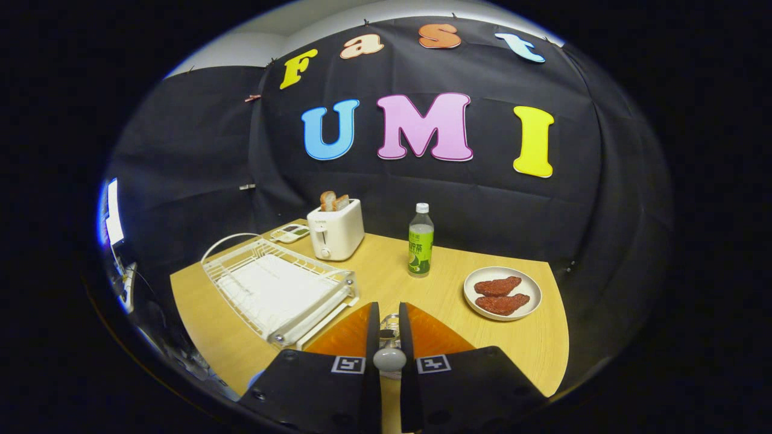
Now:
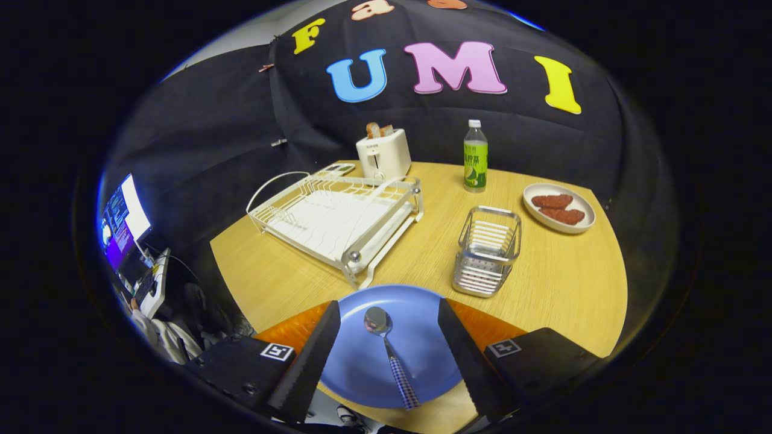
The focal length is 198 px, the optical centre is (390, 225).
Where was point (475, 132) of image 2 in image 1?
[422, 217]
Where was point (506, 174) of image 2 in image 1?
[456, 253]
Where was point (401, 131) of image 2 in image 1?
[357, 202]
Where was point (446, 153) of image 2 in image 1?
[399, 226]
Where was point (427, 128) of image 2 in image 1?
[385, 198]
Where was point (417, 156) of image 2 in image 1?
[371, 227]
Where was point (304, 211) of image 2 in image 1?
[253, 274]
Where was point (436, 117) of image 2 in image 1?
[394, 187]
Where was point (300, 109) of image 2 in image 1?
[272, 156]
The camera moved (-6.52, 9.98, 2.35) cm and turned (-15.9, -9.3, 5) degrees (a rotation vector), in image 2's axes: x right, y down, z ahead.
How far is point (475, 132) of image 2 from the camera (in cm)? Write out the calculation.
In image 1: (422, 217)
Lens distortion: too large to triangulate
Depth by eye ≈ 38.4 cm
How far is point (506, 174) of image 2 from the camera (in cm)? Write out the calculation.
In image 1: (456, 253)
Lens distortion: too large to triangulate
Depth by eye ≈ 54.0 cm
